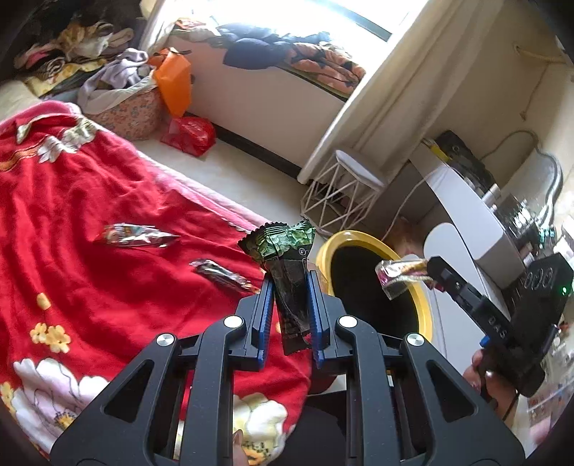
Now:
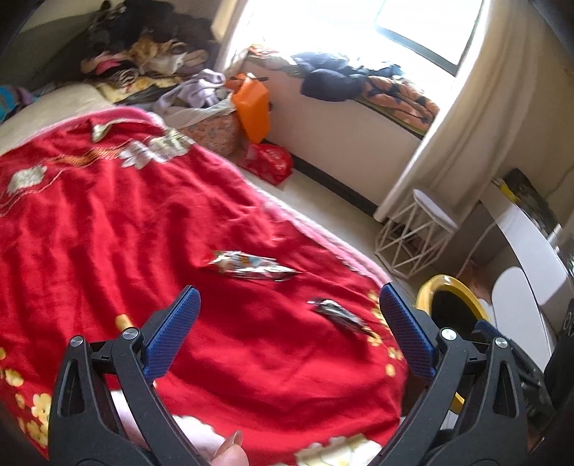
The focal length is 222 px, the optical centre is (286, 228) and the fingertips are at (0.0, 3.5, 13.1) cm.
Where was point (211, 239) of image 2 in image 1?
[104, 216]
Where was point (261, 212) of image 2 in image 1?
[151, 185]
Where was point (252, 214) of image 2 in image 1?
[140, 188]
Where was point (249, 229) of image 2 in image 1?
[136, 201]
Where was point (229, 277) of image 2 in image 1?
[115, 248]
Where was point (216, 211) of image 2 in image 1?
[110, 190]
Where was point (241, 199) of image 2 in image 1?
[133, 175]
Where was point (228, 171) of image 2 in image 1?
[125, 151]
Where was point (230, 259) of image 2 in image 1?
[115, 231]
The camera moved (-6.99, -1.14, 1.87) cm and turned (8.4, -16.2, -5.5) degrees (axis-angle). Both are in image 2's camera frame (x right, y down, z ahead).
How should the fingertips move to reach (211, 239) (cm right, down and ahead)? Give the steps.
Same point in image 1: (104, 216)
Lens distortion: too large to triangulate
Estimated depth ≈ 22.6 cm
Right of the camera ≈ -8.1 cm
Down from the camera ≈ 1.2 cm
Offset = (right, down, depth) - fingertips = (-8.1, 1.2, 22.6) - (0.0, 3.5, 13.1) = (-8.1, -2.3, 9.5) cm
If I closed now, would that point be between the fingertips? no
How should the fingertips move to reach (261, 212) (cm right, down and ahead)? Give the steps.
Same point in image 1: (151, 185)
Lens distortion: too large to triangulate
Estimated depth ≈ 28.4 cm
Right of the camera = (x - centre x) · depth / focal length = (261 - 286) · 28.4 / 222 = -3.2 cm
Down from the camera = (y - centre y) · depth / focal length = (212 - 228) · 28.4 / 222 = -2.0 cm
Offset = (right, down, depth) - fingertips = (-3.2, -2.0, 28.4) - (0.0, 3.5, 13.1) = (-3.2, -5.5, 15.3) cm
If I closed now, would that point be between the fingertips? no
